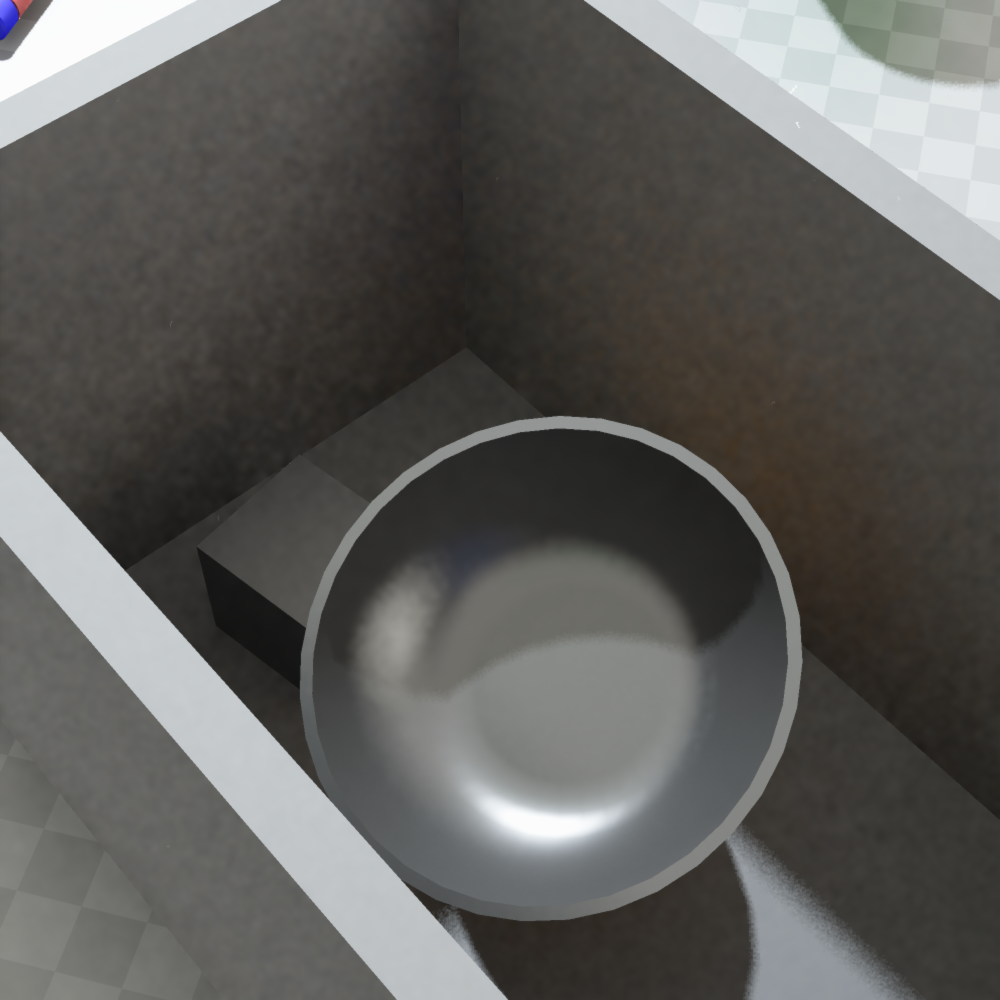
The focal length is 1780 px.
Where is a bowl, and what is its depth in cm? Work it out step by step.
Position in the image: (551, 668)
Opposite edges: (389, 485), (716, 847)
Apparent size = √((716 − 389)² + (847 − 485)²) = 488 px
True size ≈ 11.3 cm
Distance = focal length × true size ÷ apparent size = 1780 × 11.3 ÷ 488 = 41.2 cm
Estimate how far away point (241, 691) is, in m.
0.504
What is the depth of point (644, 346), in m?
0.490
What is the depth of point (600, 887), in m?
0.379
